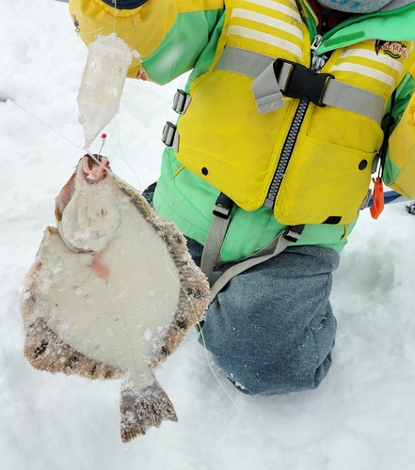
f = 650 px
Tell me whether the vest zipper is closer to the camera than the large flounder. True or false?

False.

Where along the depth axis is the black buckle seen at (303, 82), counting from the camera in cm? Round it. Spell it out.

Eighty-four centimetres.

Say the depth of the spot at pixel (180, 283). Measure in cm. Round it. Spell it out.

Seventy-five centimetres.

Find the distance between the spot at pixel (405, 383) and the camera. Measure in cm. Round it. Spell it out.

Ninety-five centimetres.

